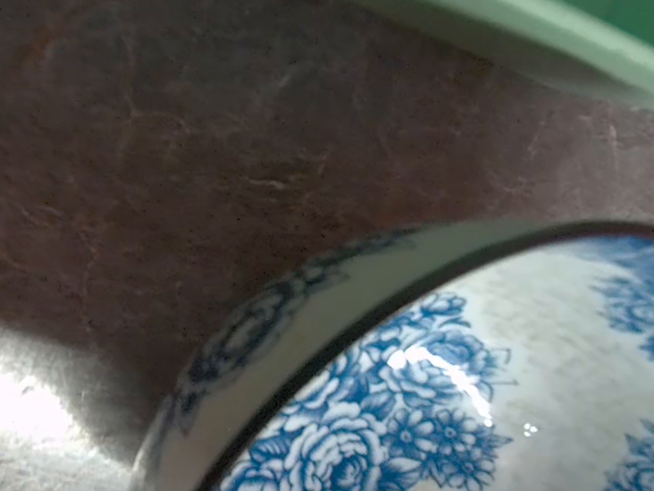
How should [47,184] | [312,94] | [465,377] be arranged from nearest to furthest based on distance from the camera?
[47,184] → [312,94] → [465,377]

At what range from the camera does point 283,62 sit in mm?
115

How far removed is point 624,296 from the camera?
0.122 m

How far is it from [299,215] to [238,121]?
25mm

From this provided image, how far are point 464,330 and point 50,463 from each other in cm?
9.1

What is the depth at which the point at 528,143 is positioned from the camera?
15.9 cm

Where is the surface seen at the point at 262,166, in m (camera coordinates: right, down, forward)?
(-0.013, -0.014, 0.121)

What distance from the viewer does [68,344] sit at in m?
0.110

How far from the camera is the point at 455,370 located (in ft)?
0.487

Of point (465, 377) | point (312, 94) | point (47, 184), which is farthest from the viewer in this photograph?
point (465, 377)

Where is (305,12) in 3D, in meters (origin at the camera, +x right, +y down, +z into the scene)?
(-0.005, -0.040, 0.114)

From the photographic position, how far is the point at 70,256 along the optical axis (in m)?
0.104

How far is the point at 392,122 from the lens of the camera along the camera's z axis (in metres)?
0.135

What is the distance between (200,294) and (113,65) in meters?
0.048

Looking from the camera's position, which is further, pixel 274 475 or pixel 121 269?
pixel 274 475

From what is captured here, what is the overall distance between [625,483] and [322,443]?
0.057 m

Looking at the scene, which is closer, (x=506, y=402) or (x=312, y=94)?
(x=312, y=94)

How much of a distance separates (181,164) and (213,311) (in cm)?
3.2

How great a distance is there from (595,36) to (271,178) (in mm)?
55

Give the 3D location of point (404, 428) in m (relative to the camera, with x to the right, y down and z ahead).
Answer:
(0.015, 0.039, 0.152)

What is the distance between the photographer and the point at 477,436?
15.4 cm

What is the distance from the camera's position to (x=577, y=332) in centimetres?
13.4
